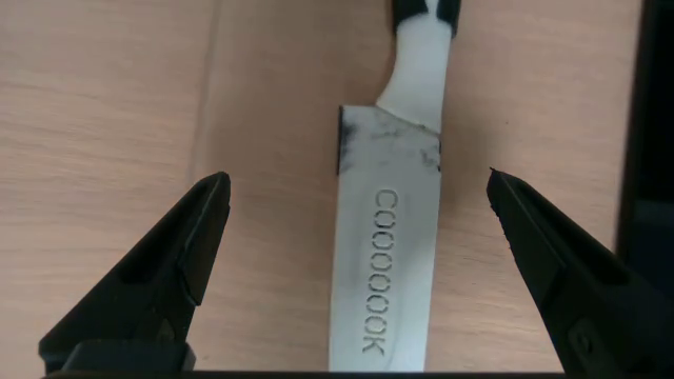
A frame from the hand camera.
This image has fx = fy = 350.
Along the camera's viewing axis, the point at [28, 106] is 6.5 inches out.
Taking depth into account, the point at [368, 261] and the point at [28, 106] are 7.0 inches apart.
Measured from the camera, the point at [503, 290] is 6.2 inches away.
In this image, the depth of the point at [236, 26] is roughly 6.6 inches.
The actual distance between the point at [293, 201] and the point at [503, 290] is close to 4.2 inches.
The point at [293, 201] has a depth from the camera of 6.3 inches.
